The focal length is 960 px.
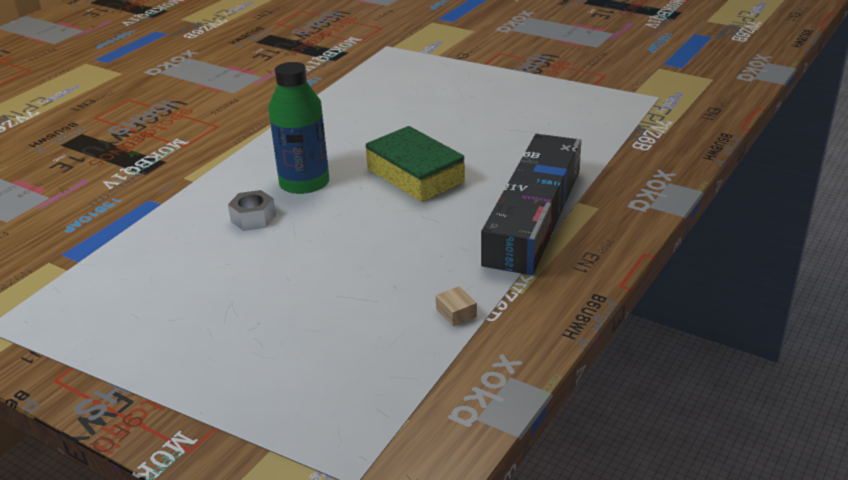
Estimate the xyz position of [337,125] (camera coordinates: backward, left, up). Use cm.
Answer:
(-110.2, 9.9, 13.1)

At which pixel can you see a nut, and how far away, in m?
(252, 210), 0.918 m

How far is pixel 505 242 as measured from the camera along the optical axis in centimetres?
83.9

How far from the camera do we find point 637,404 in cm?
167.8

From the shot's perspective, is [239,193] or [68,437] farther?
[239,193]

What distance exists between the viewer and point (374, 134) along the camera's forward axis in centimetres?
108.0

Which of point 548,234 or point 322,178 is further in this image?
point 322,178

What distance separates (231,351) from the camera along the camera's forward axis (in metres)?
0.78

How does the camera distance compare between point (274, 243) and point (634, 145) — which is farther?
point (634, 145)

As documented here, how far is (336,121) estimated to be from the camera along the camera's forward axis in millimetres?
1111

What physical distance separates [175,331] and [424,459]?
25.6 cm

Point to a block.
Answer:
(456, 306)

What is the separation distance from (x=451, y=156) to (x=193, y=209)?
0.26m

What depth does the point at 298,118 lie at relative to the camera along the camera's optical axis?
0.93 meters

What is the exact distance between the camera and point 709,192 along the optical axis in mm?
973

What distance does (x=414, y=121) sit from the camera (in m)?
1.10

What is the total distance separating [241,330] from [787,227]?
43.73 inches

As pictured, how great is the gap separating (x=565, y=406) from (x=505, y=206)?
0.89 meters

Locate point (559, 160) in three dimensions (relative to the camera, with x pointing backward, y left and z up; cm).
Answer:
(-93.7, -13.2, 7.7)
